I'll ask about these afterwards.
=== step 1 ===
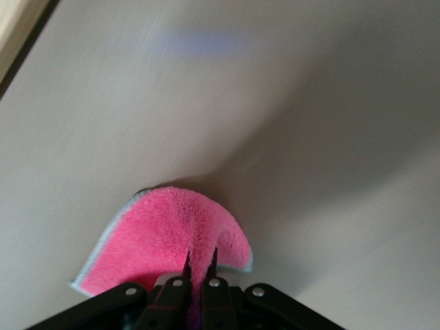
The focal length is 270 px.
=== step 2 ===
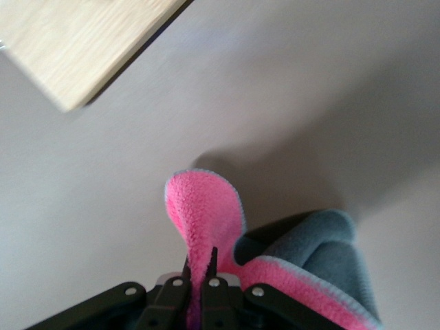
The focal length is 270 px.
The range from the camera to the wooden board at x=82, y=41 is 176 mm.
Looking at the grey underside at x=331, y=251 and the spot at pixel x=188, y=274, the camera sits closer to the spot at pixel x=188, y=274.
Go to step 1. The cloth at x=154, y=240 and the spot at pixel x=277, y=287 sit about 109 mm from each other.
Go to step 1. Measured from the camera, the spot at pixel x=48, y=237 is 194 mm away.
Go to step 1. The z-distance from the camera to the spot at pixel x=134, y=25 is 136 mm.
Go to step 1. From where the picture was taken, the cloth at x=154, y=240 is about 164 mm away.
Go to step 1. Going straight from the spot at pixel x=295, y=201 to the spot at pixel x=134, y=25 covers 140 mm.
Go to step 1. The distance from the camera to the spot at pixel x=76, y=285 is 205 mm.
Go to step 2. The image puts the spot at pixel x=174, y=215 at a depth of 170 mm.
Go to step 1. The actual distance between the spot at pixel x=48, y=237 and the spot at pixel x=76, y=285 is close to 44 mm.
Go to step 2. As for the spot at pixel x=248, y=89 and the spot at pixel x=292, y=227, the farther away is the spot at pixel x=292, y=227.
